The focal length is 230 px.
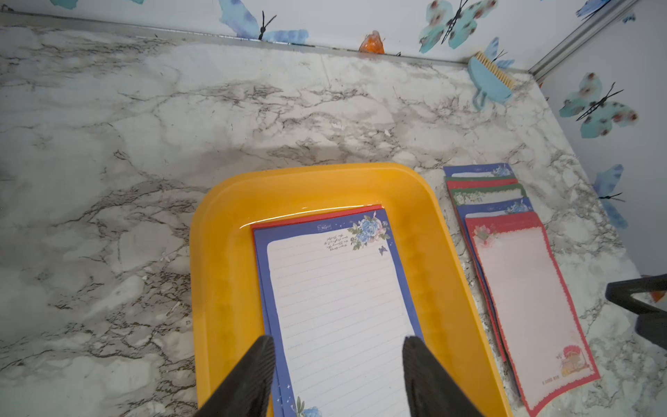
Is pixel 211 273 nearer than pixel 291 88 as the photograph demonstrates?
Yes

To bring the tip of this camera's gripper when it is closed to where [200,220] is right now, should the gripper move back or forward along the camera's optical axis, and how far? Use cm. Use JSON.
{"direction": "forward", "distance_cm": 8.6}

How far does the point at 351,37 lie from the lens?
385mm

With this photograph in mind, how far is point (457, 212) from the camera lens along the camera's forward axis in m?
0.370

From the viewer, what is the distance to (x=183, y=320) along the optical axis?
0.217 metres

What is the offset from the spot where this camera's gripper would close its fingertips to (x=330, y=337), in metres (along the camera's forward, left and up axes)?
(0.152, 0.006, -0.074)

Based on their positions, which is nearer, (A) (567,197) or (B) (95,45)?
(B) (95,45)

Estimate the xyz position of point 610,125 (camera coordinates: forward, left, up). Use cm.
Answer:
(54.9, -64.6, 19.3)

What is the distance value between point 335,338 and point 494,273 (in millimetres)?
266

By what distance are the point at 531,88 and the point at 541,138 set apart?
148mm

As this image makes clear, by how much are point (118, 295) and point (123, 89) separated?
211 millimetres

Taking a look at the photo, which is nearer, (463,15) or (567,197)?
(463,15)

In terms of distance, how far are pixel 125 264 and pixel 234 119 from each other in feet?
0.614

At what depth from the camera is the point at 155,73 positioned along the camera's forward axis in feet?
0.916

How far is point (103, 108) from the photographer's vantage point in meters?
0.249

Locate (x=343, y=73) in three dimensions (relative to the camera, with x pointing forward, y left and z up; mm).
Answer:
(383, -12, 213)

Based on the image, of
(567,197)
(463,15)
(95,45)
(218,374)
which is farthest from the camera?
(567,197)

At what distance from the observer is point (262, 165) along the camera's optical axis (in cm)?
28.9

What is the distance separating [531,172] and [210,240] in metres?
0.585

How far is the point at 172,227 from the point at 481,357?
13.24 inches

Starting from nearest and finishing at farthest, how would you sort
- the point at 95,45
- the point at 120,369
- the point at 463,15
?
the point at 120,369, the point at 95,45, the point at 463,15

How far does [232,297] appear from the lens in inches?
8.85

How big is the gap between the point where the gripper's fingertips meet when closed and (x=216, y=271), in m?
0.156

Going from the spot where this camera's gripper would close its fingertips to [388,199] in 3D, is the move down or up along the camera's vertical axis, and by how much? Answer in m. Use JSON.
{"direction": "up", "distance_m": 0.066}

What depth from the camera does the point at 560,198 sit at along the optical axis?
0.484 m

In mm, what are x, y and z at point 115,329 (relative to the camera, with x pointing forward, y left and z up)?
(199, 189, -94)

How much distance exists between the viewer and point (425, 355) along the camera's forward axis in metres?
0.077
